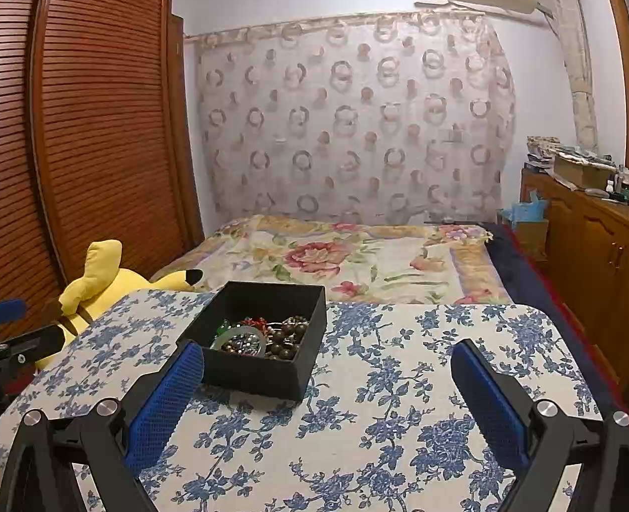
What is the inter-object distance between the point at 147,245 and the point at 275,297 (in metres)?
1.017

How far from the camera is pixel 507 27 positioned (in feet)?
4.569

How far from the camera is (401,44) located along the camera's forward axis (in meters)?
1.653

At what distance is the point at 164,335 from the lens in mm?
376

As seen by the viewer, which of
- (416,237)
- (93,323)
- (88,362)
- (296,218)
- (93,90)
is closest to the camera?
(88,362)

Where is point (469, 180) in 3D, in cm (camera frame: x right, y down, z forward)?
(107.2, -53.2, 190.5)

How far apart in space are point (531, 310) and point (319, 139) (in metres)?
1.933

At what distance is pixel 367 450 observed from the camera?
0.213 meters

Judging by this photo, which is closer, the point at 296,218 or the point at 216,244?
the point at 216,244

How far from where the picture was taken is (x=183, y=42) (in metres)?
1.865

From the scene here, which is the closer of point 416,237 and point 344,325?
point 344,325

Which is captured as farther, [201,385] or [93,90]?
[93,90]

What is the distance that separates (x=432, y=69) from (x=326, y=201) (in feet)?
4.007

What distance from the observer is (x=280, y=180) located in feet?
7.251

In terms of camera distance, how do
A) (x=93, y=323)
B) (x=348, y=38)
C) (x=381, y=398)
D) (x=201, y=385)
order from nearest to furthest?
1. (x=381, y=398)
2. (x=201, y=385)
3. (x=93, y=323)
4. (x=348, y=38)

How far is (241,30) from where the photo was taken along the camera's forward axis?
5.870 feet

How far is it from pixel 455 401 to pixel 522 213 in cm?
173.9

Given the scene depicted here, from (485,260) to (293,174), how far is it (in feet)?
4.932

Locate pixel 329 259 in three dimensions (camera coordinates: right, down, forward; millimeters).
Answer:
(61, 16, 1212)

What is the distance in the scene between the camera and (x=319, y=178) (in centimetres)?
215.0

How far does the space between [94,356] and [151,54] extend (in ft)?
4.213

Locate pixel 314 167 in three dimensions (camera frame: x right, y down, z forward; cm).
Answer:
(0.1, -62.7, 212.5)

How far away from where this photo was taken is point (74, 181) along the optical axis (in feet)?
2.460
